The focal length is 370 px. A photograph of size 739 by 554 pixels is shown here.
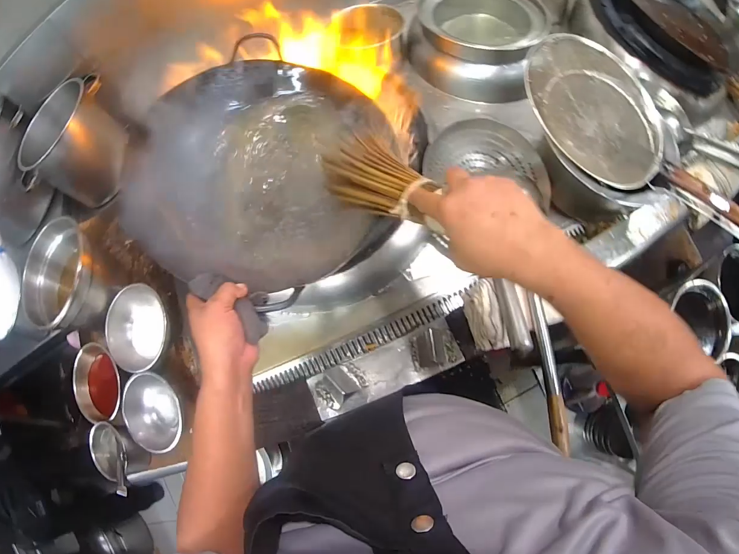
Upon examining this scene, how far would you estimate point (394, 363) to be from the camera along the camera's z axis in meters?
0.589

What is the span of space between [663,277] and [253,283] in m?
1.823

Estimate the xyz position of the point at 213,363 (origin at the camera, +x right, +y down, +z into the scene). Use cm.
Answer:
(-15.6, 8.8, 34.5)

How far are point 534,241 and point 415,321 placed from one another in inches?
15.46

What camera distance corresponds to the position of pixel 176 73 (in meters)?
0.525

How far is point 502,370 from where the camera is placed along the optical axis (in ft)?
4.156

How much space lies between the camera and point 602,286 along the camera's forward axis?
26.1cm

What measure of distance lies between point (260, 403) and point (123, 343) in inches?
11.73

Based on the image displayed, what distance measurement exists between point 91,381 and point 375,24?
1001mm

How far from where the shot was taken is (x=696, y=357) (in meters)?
0.214

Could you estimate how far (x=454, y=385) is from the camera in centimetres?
129.5

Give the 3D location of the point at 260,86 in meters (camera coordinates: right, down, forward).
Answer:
(-0.201, -0.340, 0.588)

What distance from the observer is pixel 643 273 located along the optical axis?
5.495 feet

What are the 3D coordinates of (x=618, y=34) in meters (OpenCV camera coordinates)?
(0.615, -0.588, 0.615)

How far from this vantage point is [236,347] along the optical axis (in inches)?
14.23

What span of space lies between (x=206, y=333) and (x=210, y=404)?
0.074 m

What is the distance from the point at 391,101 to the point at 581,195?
40.1 centimetres

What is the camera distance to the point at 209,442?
321mm
